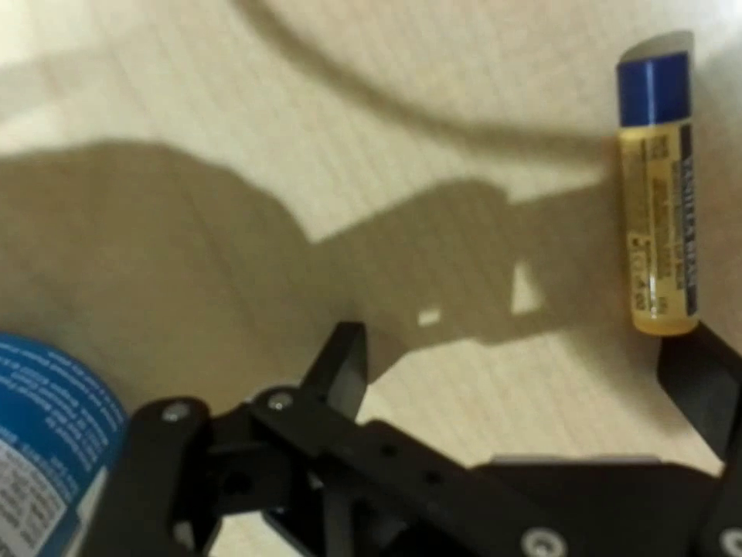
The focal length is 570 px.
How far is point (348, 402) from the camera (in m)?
0.13
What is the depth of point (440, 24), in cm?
13.1
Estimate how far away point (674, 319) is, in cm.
14.3
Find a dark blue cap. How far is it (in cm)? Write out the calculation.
Location: (652, 78)
Endpoints: (652, 57), (657, 123)
Size in the image = √((657 − 652)² + (123 − 57)²) = 66 px
Physical size ≈ 1.4 cm
Distance = focal length × physical size / size in the image = 570 × 1.4 / 66 = 12.1 cm
